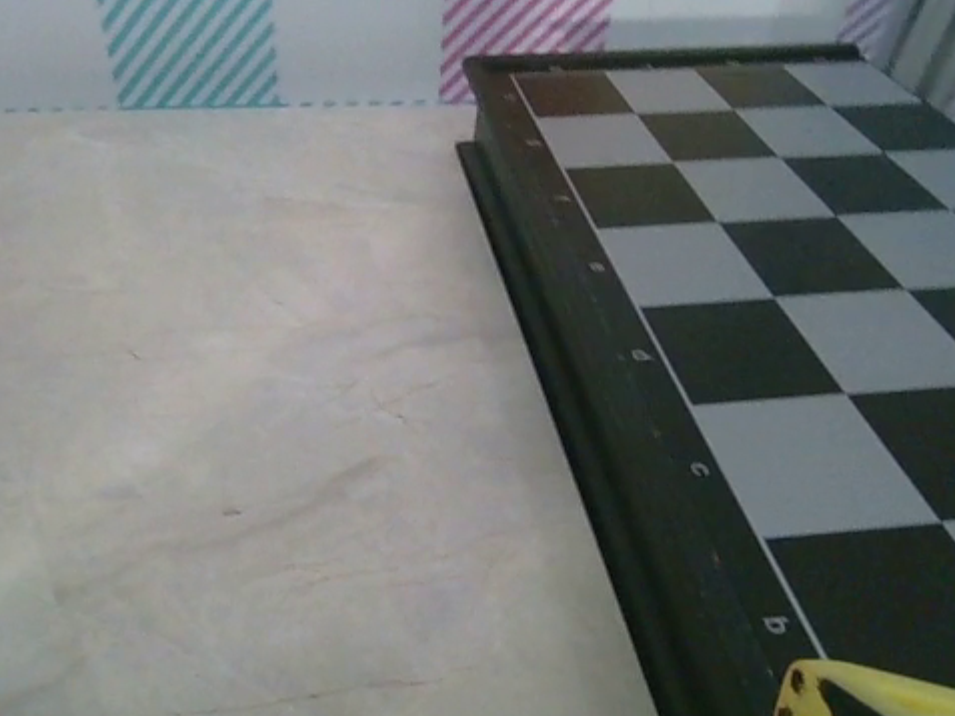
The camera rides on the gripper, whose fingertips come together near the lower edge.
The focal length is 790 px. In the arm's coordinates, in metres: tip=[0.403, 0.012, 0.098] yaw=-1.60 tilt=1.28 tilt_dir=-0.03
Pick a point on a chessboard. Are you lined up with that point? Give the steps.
Chessboard: at (741, 327)
Spot straight below the gripper: below the image
Error right in the image: about 0.100 m
Error up in the image: about 0.129 m
Image right, in the arm's axes = (cos(yaw), sin(yaw)) = (cos(-1.60), sin(-1.60)) = (-0.029, -1.000)
Image up, in the arm's axes = (-sin(yaw), cos(yaw)) = (1.000, -0.029)
Move = error right * image right + error up * image up = 0.100 * (-0.029, -1.000) + 0.129 * (1.000, -0.029) = (0.126, -0.104) m
Target = tip + move = (0.403, 0.012) + (0.126, -0.104) = (0.529, -0.092) m
Distance to move = sqrt(0.126^2 + (-0.104)^2) = 0.163 m
Lined up (within 0.02 m)? 0.163 >= 0.02, so no
